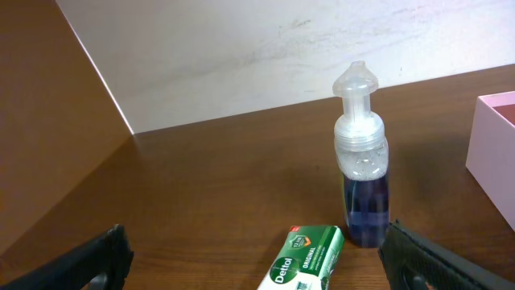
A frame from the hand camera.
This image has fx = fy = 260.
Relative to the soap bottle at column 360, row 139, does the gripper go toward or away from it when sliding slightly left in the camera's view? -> Away from
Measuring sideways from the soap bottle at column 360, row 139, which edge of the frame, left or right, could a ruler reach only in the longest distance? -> Left
